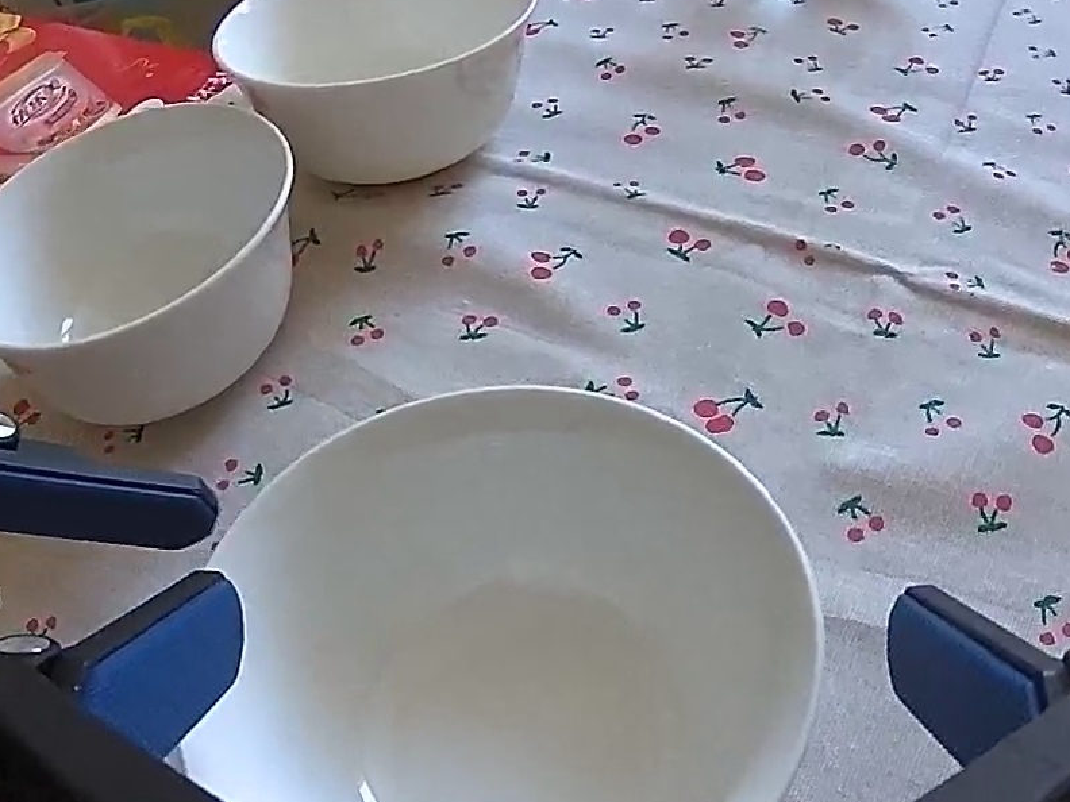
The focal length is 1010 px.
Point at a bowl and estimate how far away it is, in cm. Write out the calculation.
Position in the image: (403, 108)
Opposite edges: (251, 96), (525, 31)
Size in the image = √((525 − 251)² + (96 − 31)²) = 282 px
Real size ≈ 8.8 cm
Depth = focal length × real size ÷ size in the image = 1010 × 8.8 ÷ 282 = 31.5 cm
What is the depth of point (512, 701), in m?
0.18
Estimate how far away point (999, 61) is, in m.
0.37
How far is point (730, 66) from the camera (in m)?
0.37
